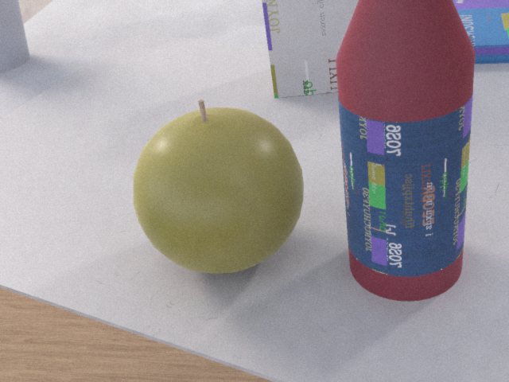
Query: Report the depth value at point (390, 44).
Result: 23.1 centimeters
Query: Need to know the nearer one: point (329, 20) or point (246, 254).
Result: point (246, 254)
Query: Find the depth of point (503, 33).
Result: 48.5 centimeters
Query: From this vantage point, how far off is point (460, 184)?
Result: 26.5 centimeters
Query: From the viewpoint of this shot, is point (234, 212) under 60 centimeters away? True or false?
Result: true
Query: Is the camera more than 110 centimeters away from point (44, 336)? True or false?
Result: true
